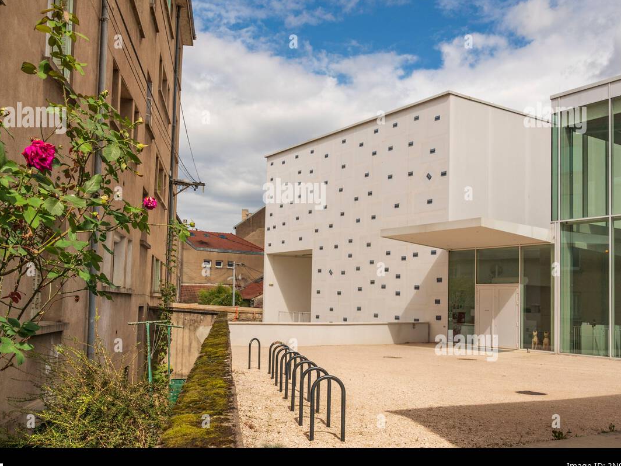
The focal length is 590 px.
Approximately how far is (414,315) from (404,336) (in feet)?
7.46

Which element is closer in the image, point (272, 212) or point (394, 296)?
point (394, 296)

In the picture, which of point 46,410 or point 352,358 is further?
point 352,358

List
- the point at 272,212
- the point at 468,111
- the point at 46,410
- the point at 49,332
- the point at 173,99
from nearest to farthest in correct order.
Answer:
the point at 46,410
the point at 49,332
the point at 173,99
the point at 468,111
the point at 272,212

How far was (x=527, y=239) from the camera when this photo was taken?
22.3 metres

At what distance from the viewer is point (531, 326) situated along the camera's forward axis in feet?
74.7

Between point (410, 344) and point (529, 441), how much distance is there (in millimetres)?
17487

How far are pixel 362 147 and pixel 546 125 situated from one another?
9410 mm

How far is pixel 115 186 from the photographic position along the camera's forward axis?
434 inches

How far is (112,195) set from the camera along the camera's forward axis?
4.37m

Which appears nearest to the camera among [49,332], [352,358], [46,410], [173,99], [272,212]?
[46,410]

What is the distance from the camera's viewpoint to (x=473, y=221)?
1986 centimetres

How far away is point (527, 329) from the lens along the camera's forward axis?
22.9 m

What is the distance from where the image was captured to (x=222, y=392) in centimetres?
578

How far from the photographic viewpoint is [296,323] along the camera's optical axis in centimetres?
2189

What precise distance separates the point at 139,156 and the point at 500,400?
962 centimetres

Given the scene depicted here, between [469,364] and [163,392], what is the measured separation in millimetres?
12131

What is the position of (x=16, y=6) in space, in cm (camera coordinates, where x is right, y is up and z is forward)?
(-280, 215, 554)

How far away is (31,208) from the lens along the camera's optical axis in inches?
115

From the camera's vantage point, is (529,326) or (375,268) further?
(375,268)

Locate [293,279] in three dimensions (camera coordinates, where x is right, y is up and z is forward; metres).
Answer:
(-1.26, -3.36, 43.18)

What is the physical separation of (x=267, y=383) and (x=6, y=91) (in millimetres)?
7851

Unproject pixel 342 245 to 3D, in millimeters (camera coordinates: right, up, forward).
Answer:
(1799, -709, 33865)
